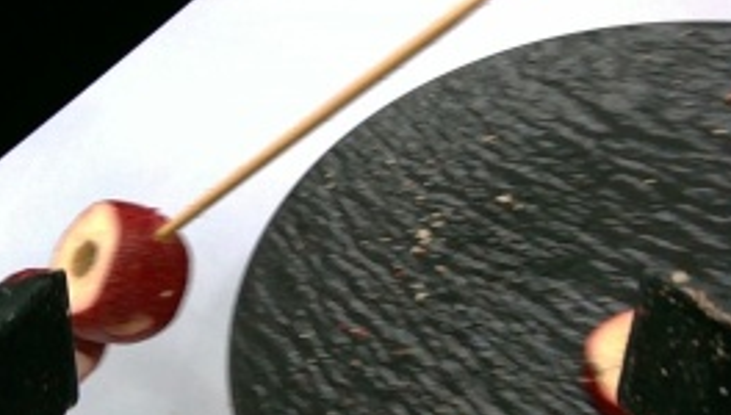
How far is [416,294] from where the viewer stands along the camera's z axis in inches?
7.74

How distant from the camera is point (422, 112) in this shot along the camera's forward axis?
244 millimetres

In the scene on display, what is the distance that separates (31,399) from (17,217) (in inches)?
13.31

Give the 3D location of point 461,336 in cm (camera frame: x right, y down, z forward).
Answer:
(2.8, 3.8, 18.0)

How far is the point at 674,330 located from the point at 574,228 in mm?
111

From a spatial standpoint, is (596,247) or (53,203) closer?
(596,247)

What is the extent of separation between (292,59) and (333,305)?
21.0cm

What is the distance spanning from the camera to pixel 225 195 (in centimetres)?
28.6

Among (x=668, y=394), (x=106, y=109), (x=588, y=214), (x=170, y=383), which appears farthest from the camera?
(x=106, y=109)

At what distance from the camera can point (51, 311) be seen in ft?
0.264

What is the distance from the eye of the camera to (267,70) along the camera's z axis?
370mm

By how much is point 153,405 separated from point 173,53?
305 millimetres

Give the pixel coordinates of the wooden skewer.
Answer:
(350, 89)

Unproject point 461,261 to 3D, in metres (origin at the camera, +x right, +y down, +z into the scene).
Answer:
(0.030, 0.018, 0.200)

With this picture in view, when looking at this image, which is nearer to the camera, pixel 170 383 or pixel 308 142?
pixel 170 383

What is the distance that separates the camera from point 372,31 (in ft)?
1.156

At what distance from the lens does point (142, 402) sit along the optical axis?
219 millimetres

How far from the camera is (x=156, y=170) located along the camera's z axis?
33.6 centimetres
